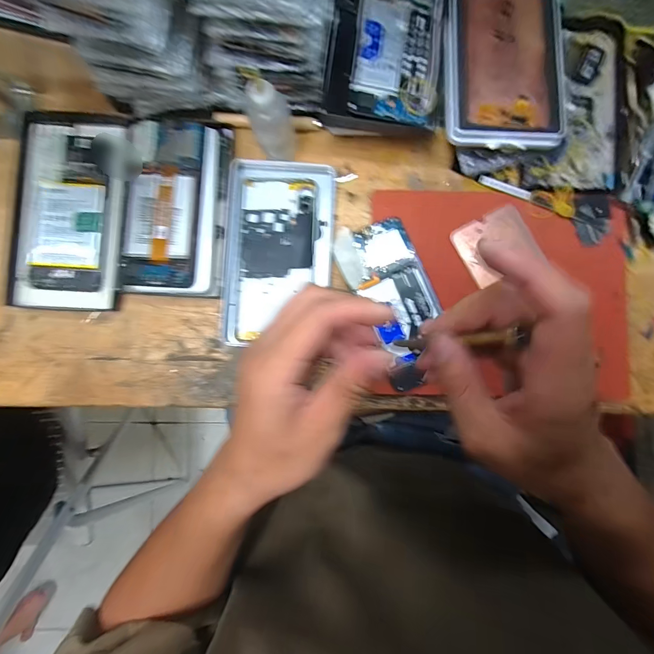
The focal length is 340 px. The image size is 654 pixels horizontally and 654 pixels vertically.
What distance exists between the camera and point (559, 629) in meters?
0.213

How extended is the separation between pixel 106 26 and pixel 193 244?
0.161 metres

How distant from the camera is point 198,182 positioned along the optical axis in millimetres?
324

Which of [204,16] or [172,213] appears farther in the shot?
[172,213]

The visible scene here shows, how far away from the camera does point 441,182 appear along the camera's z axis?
0.346 meters

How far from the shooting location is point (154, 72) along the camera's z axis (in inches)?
10.91

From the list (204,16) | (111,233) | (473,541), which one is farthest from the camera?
(111,233)

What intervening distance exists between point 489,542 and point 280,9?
17.38 inches

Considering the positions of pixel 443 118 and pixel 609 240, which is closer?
pixel 443 118

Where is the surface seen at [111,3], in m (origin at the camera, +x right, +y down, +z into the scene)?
(-0.146, -0.220, 0.232)

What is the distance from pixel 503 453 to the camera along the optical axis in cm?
18.3

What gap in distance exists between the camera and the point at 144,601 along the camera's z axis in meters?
0.264

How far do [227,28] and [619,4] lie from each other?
361 millimetres

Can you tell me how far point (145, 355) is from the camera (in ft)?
1.106

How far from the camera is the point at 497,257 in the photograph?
0.151 meters

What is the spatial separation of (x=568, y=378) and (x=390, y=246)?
21.2cm

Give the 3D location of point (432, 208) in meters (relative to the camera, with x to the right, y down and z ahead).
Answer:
(0.106, -0.119, 0.341)

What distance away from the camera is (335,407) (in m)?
0.190

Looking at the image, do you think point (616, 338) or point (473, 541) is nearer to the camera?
point (473, 541)

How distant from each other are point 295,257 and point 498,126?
0.214 metres

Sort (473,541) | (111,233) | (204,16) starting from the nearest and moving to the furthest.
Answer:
(204,16), (473,541), (111,233)

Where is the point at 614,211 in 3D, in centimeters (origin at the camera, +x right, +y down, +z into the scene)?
(28.4, -11.4, 33.7)

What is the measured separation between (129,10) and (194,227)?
15.2cm
